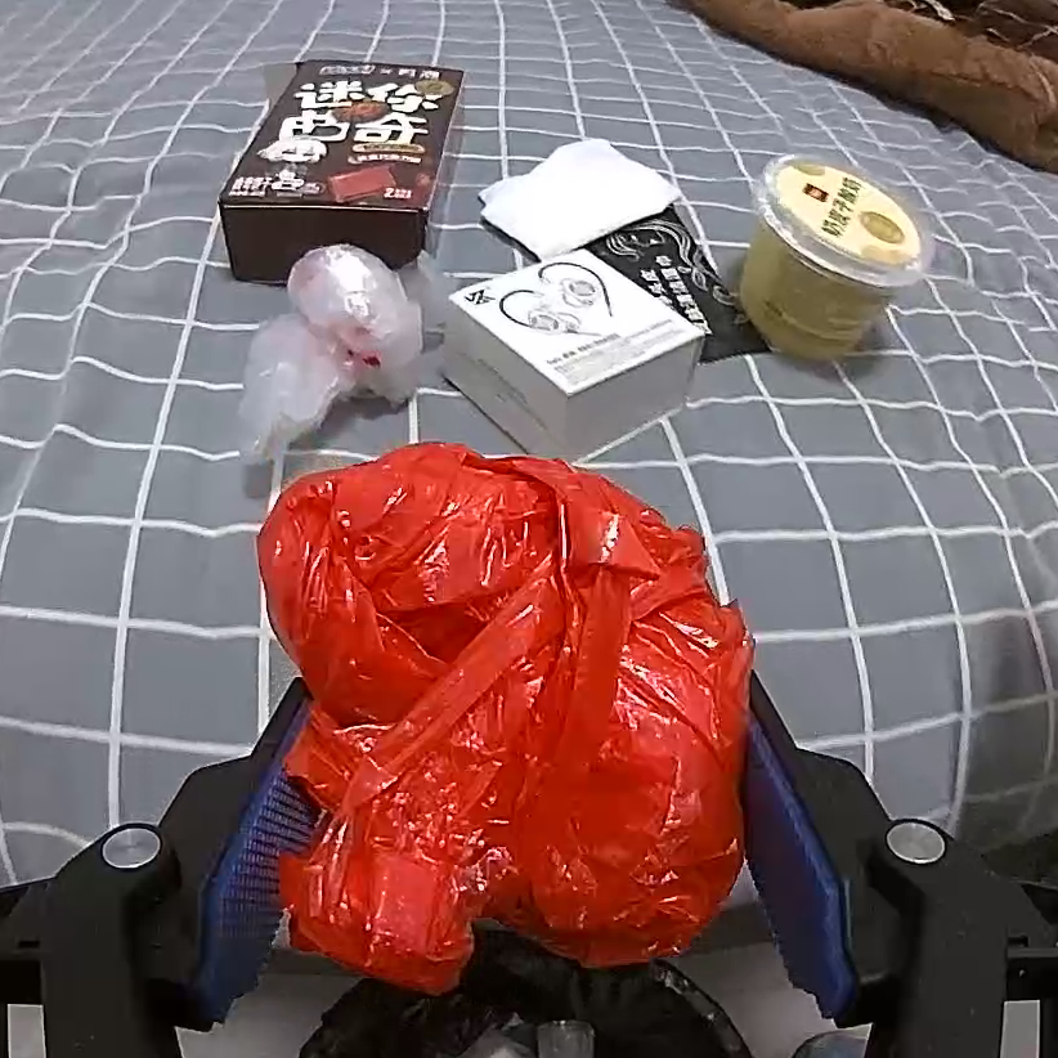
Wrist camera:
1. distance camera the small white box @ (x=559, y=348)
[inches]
10.7 inches
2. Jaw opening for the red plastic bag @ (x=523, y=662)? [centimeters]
5.7 centimeters
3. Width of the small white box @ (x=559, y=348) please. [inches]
3.4 inches
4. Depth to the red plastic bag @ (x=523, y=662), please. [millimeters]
92 millimeters
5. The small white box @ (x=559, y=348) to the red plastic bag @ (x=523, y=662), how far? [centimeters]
19.5 centimeters
